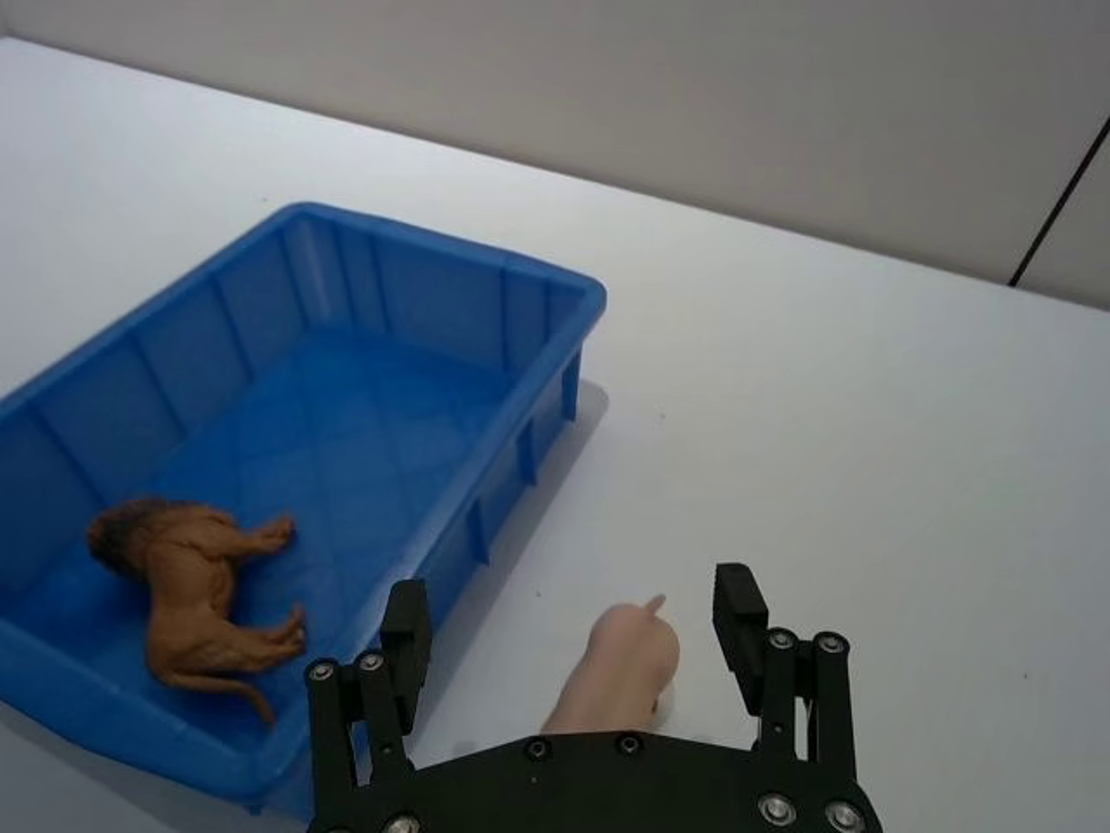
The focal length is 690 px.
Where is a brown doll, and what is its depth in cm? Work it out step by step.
Pixel: (186, 547)
Edges: (180, 687), (209, 507)
Size in pixels = sqrt((209 - 180)^2 + (687 - 507)^2) = 182 px
Actual size: about 6.6 cm
Depth = focal length * actual size / size in pixels = 690 * 6.6 / 182 = 25.0 cm
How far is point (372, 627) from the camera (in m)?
0.196
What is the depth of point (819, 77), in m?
0.428
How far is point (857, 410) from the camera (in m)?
0.365
